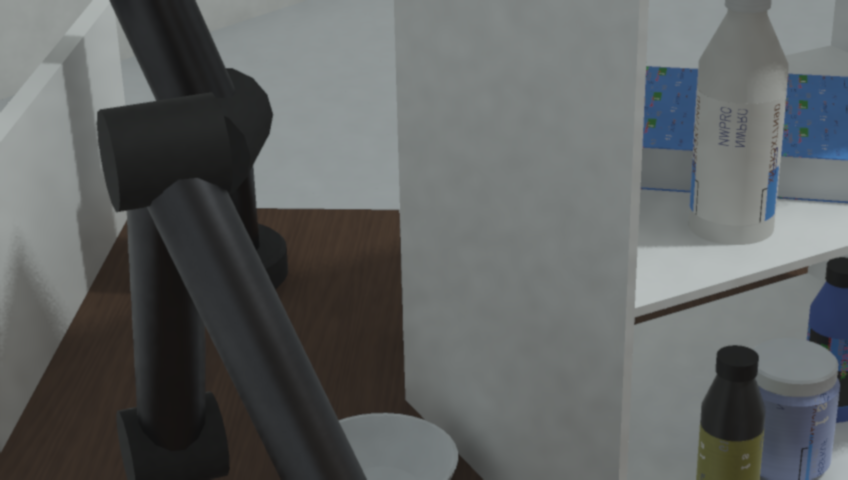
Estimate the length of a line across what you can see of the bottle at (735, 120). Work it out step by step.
Real size ≈ 5.8 cm
Opposite edges: (695, 118), (783, 124)
Apparent size = sqrt((783 - 695)^2 + (124 - 118)^2) = 88 px
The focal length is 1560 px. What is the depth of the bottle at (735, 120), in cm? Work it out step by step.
Depth = focal length * real size / apparent size = 1560 * 5.8 / 88 = 102.8 cm
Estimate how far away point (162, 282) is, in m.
0.959
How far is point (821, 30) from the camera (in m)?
4.125
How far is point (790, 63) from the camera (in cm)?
138.8
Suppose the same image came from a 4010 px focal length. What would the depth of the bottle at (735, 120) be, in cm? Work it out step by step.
Depth = focal length * real size / apparent size = 4010 * 5.8 / 88 = 264.3 cm
